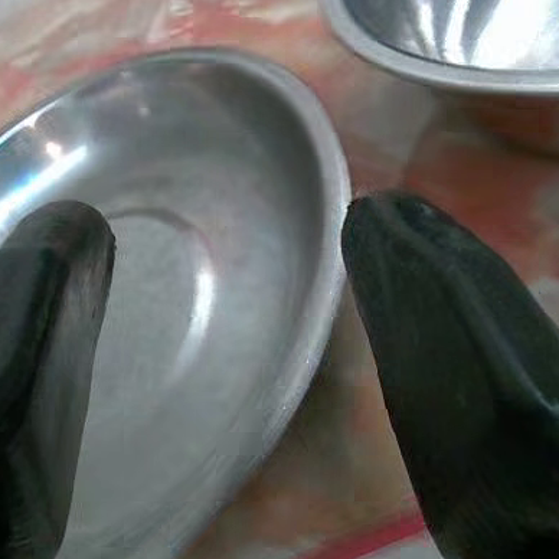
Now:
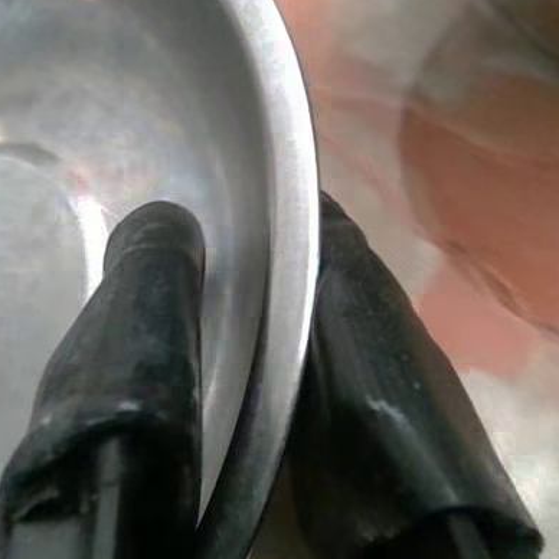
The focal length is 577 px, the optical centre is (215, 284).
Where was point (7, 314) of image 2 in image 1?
[130, 311]
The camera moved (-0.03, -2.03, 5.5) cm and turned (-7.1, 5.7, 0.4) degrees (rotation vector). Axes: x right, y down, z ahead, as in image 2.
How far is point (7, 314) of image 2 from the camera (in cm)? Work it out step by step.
Match in image 1: (130, 311)
Lens distortion: small
Corrected for the turn = (130, 311) rotated by (7.1, -5.7, -0.4) degrees = (70, 240)
Shift in y = 240 - 314 = -74 px
Pixels from centre = 240 - 284 = -44 px
Depth = (focal length * move down - pixels from centre * move ahead) / shift = (577 * (-2.03) - (-44) * 5.5) / (-74) = (-1171.31 - (-242)) / (-74) = -929.31 / (-74) = 12.6 cm
